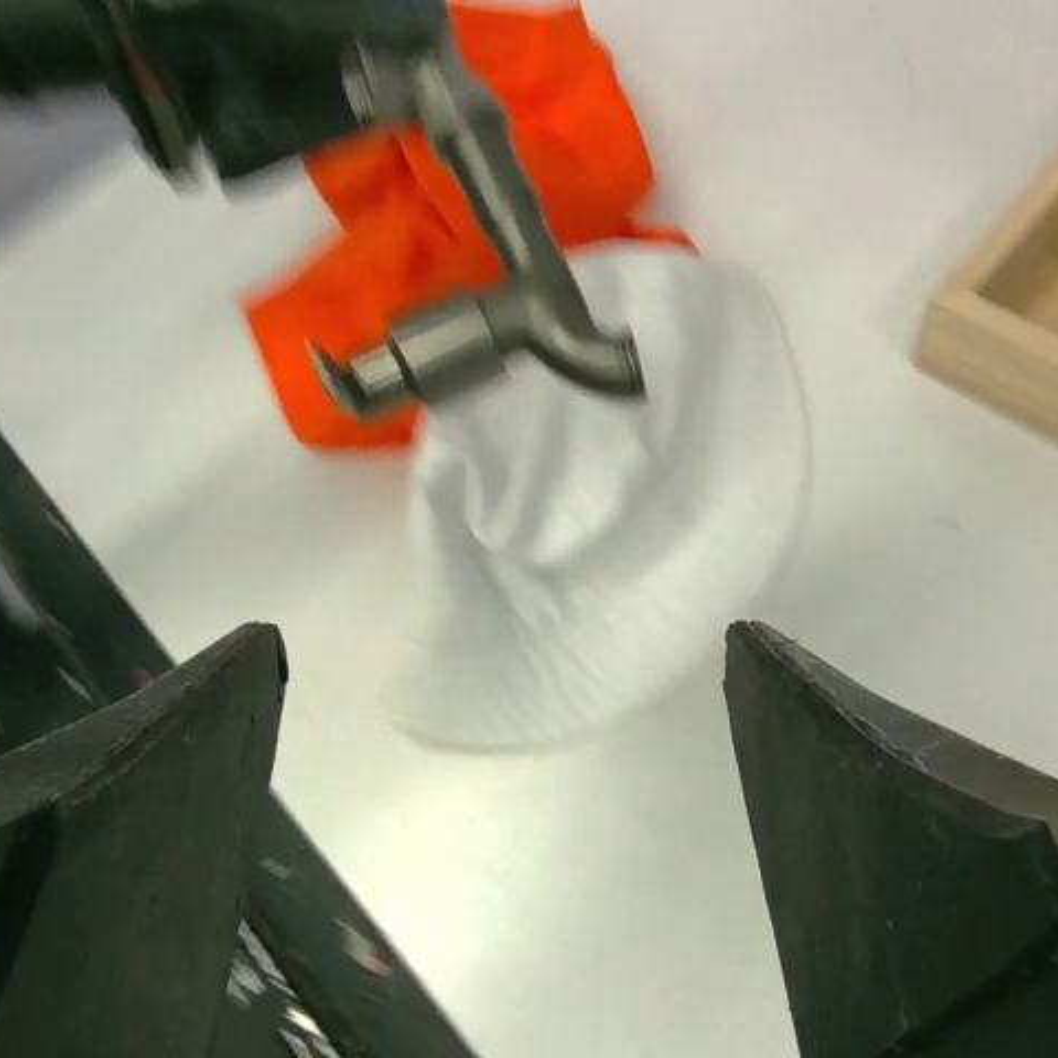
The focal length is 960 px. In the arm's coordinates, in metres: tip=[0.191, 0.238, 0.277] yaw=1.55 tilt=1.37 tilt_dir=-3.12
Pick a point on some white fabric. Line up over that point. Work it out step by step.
White fabric: at (602, 508)
Where the gripper would land: (619, 876)
Error right in the image: about 0.003 m
Error up in the image: about 0.144 m
Image right, in the arm's axes = (cos(yaw), sin(yaw)) = (cos(1.55), sin(1.55)) = (0.021, 1.000)
Image up, in the arm's axes = (-sin(yaw), cos(yaw)) = (-1.000, 0.021)
Move = error right * image right + error up * image up = 0.003 * (0.021, 1.000) + 0.144 * (-1.000, 0.021) = (-0.144, 0.006) m
Goal = tip + move = (0.191, 0.238) + (-0.144, 0.006) = (0.047, 0.244) m
Distance to move = sqrt((-0.144)^2 + 0.006^2) = 0.144 m
Lined up already (within 0.02 m)? 0.144 >= 0.02, so no
